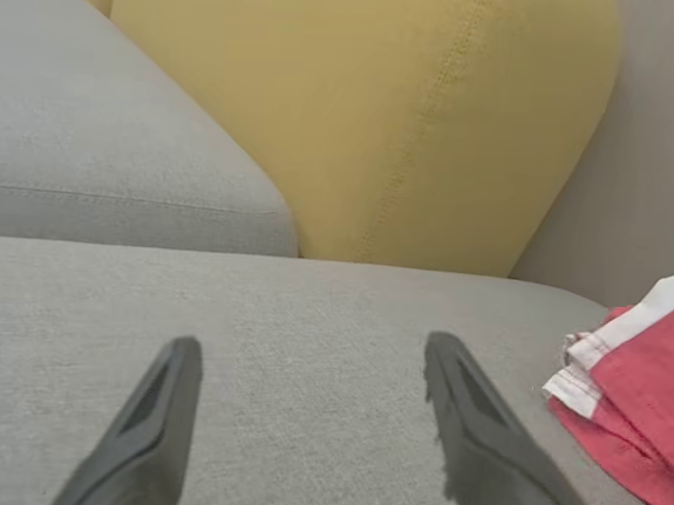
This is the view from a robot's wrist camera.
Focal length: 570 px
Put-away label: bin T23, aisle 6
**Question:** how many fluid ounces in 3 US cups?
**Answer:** 3 US cups is 24 US fluid ounces.

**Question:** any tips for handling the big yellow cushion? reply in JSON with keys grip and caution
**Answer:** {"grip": "pinch gently along an edge or seam", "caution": "avoid snagging or tearing the cover"}

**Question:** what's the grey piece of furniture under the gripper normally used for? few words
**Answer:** sitting or lounging on

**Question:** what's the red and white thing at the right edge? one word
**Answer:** cloth

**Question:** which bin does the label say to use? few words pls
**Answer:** bin T23

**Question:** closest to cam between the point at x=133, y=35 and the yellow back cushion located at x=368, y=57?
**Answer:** The yellow back cushion located at x=368, y=57.

